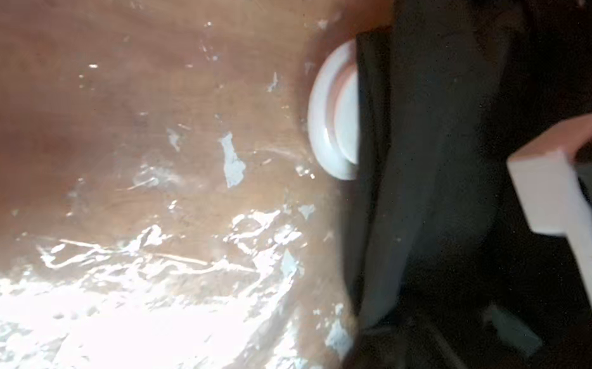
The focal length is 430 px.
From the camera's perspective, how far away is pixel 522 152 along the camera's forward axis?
0.485 feet

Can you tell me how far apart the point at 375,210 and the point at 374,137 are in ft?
0.099

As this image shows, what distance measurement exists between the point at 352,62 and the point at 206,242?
9.4 cm

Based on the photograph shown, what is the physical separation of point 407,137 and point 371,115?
0.018 metres

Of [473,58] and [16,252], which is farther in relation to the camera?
[473,58]

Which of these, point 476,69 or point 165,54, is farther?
point 476,69

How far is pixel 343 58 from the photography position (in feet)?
0.598

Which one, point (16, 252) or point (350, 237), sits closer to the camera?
point (16, 252)

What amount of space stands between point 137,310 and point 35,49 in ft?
0.286

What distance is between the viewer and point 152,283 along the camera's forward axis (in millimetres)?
150

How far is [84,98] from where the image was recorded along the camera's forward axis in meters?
0.124

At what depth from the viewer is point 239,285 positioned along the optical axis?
17.4cm

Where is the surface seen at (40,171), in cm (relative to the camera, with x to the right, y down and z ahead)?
(-7.6, -0.4, 12.0)

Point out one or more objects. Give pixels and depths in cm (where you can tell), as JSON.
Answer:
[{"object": "film", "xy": [39, 270]}, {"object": "shirt", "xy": [435, 176], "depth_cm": 18.0}, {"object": "white valve cap", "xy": [334, 118], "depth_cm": 18.4}]

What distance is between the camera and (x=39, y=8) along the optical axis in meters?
0.112

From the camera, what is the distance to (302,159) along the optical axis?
181mm

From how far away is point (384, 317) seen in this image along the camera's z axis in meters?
0.207

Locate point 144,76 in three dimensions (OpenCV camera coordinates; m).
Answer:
(-0.049, -0.033, 0.134)
